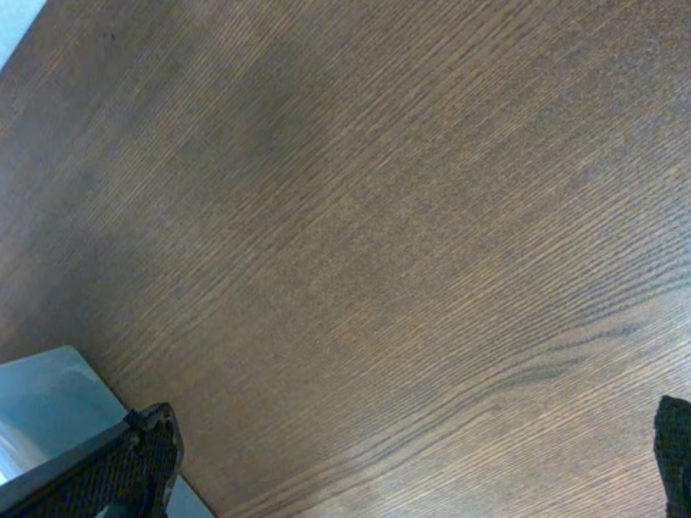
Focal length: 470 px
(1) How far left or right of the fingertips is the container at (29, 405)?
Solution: 267 millimetres to the left or so.
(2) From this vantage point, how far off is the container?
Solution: Maybe 328 millimetres.
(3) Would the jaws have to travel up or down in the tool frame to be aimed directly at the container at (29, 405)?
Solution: It's down.
